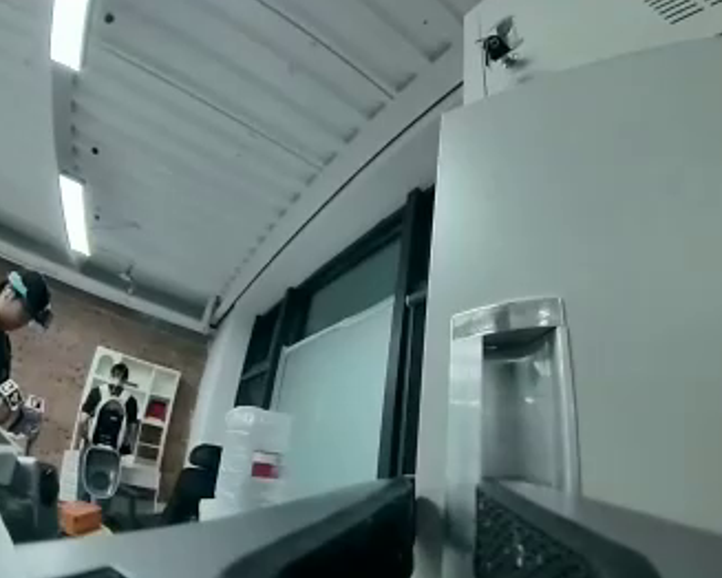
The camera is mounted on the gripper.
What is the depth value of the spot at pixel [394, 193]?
1951 millimeters
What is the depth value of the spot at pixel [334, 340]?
2203 millimeters
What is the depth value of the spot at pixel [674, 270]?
80 millimeters
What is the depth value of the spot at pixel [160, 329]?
4231 millimeters
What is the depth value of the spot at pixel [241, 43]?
1564 millimeters
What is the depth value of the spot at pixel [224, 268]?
3681 millimeters
